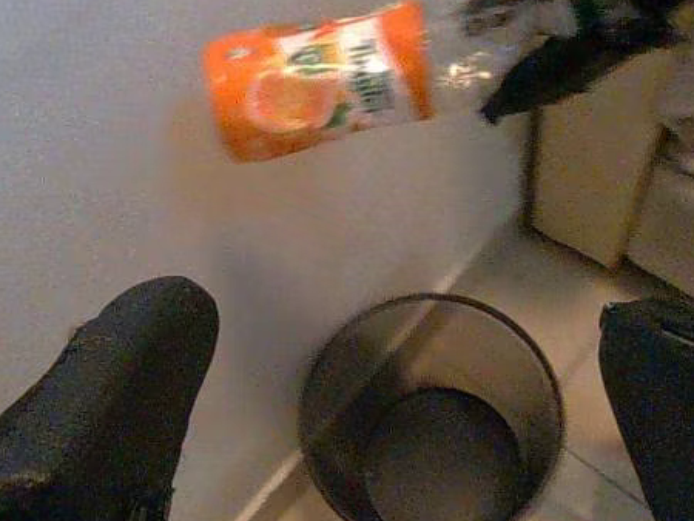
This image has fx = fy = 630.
- Estimate how far pixel (400, 492) lies from pixel (127, 51) in the physical scene. (in inches)
- ~27.1 in
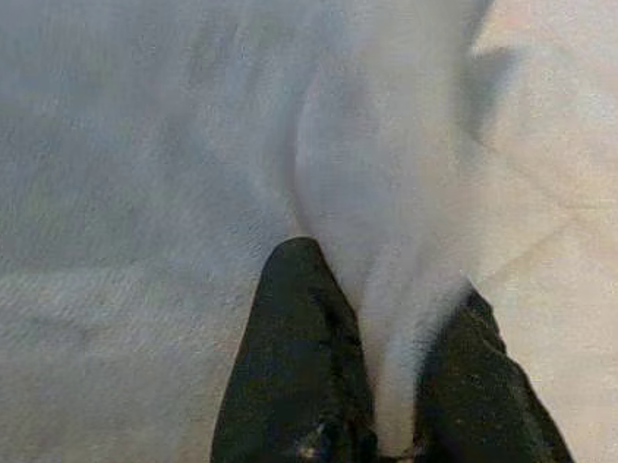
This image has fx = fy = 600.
- Estimate how far pixel (305, 44) lies from pixel (175, 391) in the physical scene. (in inches)
- ~2.8 in
